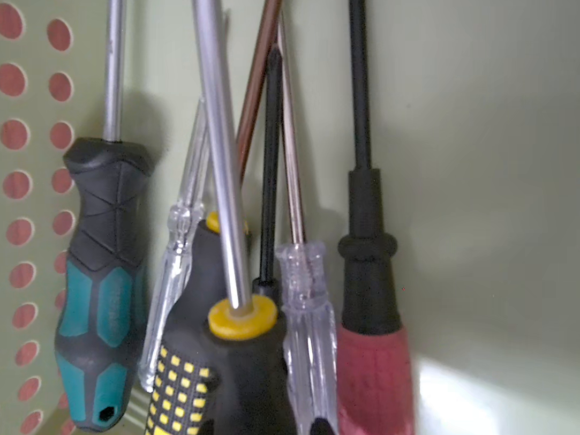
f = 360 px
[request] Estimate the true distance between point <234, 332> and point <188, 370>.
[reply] 47 mm
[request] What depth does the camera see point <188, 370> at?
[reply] 112 mm
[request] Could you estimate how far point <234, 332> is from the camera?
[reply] 77 mm
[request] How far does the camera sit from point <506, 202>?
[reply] 96 mm
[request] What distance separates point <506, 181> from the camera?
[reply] 95 mm
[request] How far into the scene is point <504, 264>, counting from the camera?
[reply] 98 mm
